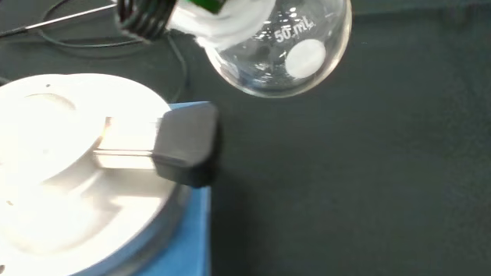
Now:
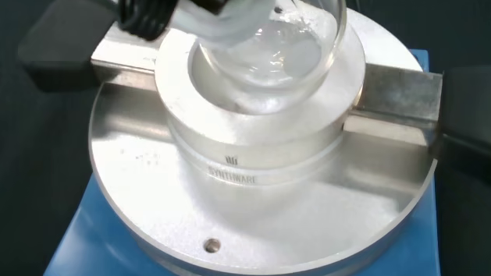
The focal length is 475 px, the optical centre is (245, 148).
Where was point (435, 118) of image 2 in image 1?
[152, 147]
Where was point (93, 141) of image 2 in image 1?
out of view
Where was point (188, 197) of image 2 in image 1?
out of view
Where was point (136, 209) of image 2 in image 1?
out of view
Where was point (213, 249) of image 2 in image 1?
[0, 272]
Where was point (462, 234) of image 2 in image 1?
[260, 238]
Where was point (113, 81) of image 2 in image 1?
out of view
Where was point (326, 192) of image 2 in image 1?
[92, 215]
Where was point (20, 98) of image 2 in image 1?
out of view
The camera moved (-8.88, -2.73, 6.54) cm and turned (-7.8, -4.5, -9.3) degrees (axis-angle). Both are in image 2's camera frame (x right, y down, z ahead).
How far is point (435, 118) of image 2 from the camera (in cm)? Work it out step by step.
Same point in image 1: (152, 147)
Lens distortion: small
Without the rotation = (152, 147) rotated by (7.8, 4.5, 9.3) degrees = (196, 70)
Shift in x = 196 − 435 = -239 px
Pixels from centre = 196 − 245 = -49 px
Depth = (focal length × move right − pixels from centre × move ahead) ÷ shift = (475 × (-8.88) − (-49) × 6.54) ÷ (-239) = (-4218 − (-320.46)) ÷ (-239) = -3897.54 ÷ (-239) = 16.3 cm
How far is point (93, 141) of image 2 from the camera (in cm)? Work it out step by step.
Same point in image 1: out of view, so can't triangulate
Depth by eye ≈ 19.5 cm
